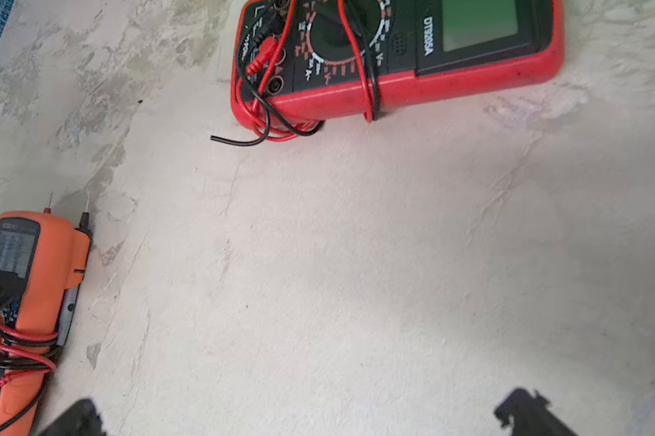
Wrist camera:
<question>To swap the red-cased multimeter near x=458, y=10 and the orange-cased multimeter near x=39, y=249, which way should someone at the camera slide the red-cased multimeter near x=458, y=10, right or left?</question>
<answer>left</answer>
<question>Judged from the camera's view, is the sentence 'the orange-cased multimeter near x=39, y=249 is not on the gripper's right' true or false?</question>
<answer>true</answer>
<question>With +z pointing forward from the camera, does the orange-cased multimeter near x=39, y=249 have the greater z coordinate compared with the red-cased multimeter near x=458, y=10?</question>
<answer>yes</answer>
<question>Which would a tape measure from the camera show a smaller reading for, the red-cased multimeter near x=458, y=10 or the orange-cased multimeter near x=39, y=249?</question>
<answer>the red-cased multimeter</answer>
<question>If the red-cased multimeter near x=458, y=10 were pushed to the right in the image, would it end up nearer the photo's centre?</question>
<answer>no</answer>
